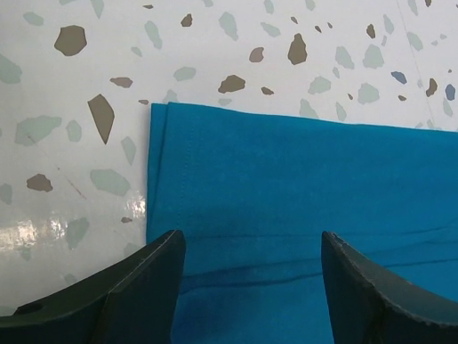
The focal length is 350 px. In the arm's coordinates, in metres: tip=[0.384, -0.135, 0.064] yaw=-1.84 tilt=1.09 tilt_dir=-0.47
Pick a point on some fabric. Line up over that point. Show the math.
Fabric: pixel (447, 208)
Going straight down, the gripper lands at: (222, 243)
Offset right in the picture ≈ 0.178 m
Offset up in the picture ≈ 0.028 m
Picture right, in the arm's axes = (cos(yaw), sin(yaw)) = (cos(-1.84), sin(-1.84)) = (-0.266, -0.964)
Picture up, in the arm's axes = (-sin(yaw), cos(yaw)) = (0.964, -0.266)
Move = offset right * picture right + offset up * picture up = 0.178 * (-0.266, -0.964) + 0.028 * (0.964, -0.266) = (-0.020, -0.179) m
Goal = tip + move = (0.384, -0.135) + (-0.020, -0.179) = (0.364, -0.314) m
Length of the move = sqrt((-0.020)^2 + (-0.179)^2) = 0.180 m
Lined up to begin with (within 0.02 m)? 0.180 >= 0.02, so no
